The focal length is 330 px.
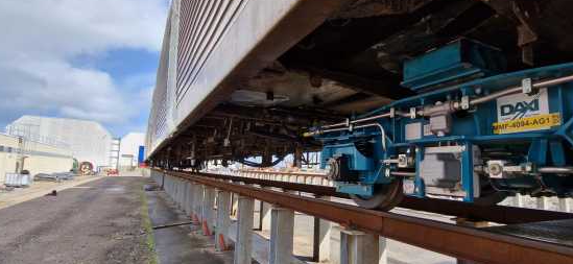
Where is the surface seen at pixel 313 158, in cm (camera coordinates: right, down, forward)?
(77, 73, 920)

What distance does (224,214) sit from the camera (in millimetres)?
5439

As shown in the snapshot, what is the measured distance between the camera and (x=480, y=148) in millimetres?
2077

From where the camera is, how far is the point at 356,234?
7.19 ft

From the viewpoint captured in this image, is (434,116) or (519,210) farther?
(519,210)

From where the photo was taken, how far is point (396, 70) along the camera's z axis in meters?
2.90

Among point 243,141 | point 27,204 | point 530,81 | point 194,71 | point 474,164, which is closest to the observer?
point 530,81

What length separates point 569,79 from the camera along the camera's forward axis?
149 cm

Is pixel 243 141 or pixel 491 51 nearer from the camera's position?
pixel 491 51

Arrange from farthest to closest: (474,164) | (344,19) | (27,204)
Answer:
(27,204)
(344,19)
(474,164)

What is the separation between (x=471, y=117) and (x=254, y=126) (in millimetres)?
4063

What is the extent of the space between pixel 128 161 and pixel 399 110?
252ft

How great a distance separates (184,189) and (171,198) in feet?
13.8

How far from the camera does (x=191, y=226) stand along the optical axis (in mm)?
7733

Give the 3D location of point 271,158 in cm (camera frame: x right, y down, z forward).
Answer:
(-39, 72, 910)

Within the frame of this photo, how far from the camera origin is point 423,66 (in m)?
2.35

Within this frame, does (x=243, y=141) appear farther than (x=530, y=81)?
Yes

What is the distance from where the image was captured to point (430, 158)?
7.01 feet

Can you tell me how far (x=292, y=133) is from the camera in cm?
588

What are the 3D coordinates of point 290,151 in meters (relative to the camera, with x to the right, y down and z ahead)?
(0.12, 0.54, 8.92)

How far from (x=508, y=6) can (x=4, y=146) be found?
30705 millimetres

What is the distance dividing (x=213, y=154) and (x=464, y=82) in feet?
30.9

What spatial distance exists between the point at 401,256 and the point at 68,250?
20.4ft
